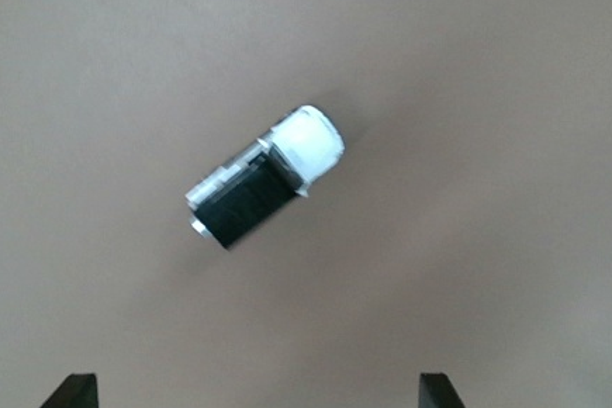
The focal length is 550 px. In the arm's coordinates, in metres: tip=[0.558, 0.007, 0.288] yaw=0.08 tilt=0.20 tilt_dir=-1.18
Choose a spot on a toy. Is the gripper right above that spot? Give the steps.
Toy: at (263, 177)
Going straight down, the gripper lands at: (259, 174)
Offset right in the image ≈ 0.004 m
Offset up in the image ≈ -0.002 m
Image right, in the arm's axes = (cos(yaw), sin(yaw)) = (cos(0.08), sin(0.08)) = (0.997, 0.080)
Image up, in the arm's axes = (-sin(yaw), cos(yaw)) = (-0.080, 0.997)
Move = offset right × image right + offset up × image up = 0.004 × (0.997, 0.080) + (-0.002) × (-0.080, 0.997) = (0.004, -0.002) m
Goal = tip + move = (0.558, 0.007) + (0.004, -0.002) = (0.562, 0.005) m
Length of the move = √(0.004² + (-0.002)²) = 0.004 m
Lined up (within 0.02 m)? 0.004 < 0.02, so yes
